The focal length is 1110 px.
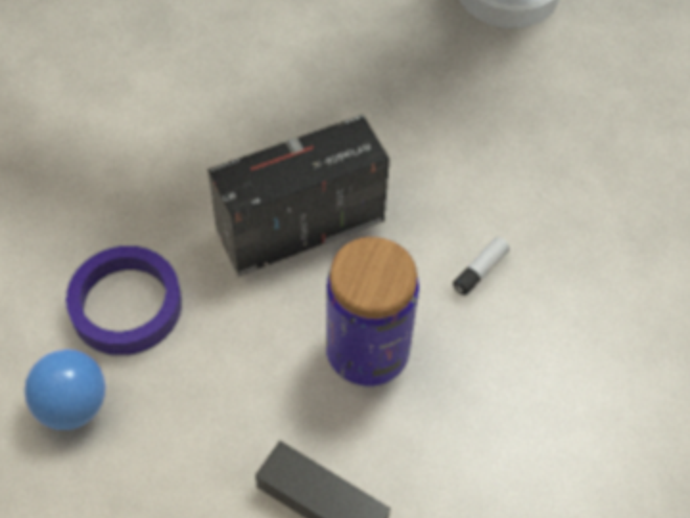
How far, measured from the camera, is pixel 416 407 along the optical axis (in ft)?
3.177

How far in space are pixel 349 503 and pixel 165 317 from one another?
0.767 ft

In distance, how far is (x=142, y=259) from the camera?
1.014 metres

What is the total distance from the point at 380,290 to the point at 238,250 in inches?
6.98

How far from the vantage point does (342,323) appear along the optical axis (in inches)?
35.16

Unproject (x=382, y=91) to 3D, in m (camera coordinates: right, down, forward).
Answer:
(0.039, -0.175, 1.156)

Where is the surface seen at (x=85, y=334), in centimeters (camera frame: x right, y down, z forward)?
(-22.7, 6.6, 97.3)

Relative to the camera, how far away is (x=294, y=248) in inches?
40.76

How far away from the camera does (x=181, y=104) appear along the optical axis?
1.141 metres

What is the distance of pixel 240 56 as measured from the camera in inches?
46.34

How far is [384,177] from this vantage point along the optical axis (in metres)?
1.005

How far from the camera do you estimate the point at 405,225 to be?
1068 mm

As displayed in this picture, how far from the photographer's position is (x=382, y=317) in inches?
34.40

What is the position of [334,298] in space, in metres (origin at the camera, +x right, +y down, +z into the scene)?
(-0.008, 0.031, 0.887)
